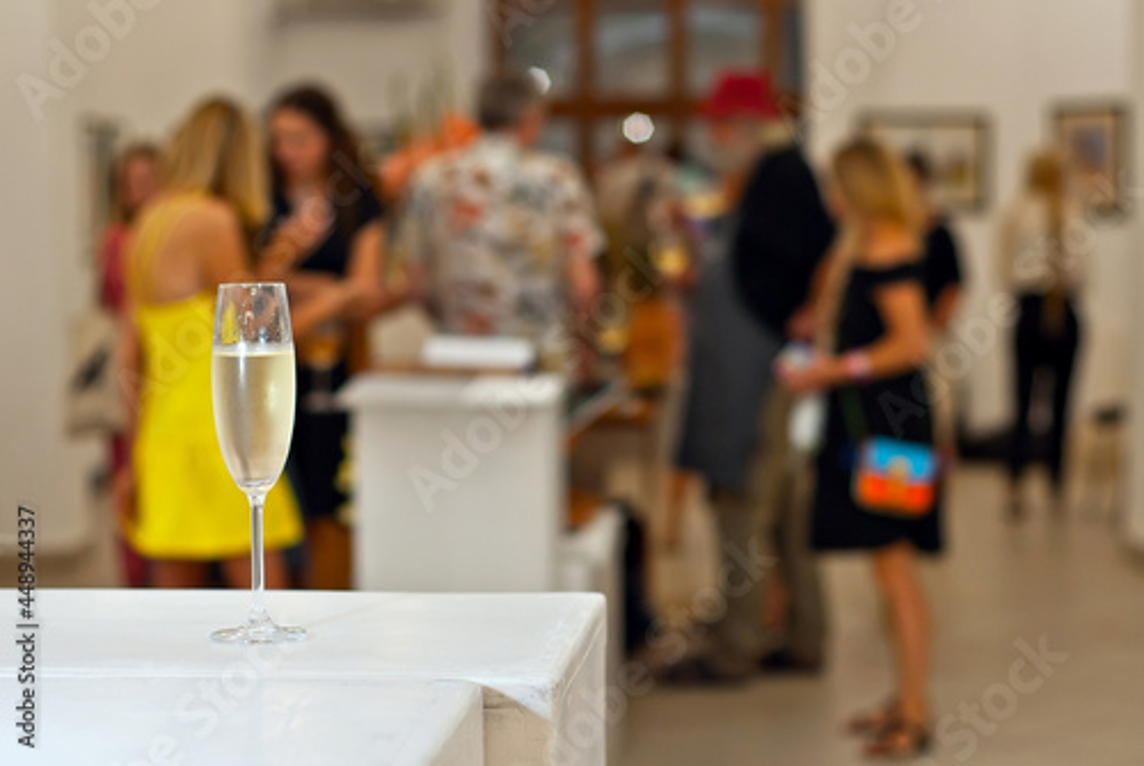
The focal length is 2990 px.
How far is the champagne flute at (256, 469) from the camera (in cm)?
237.8
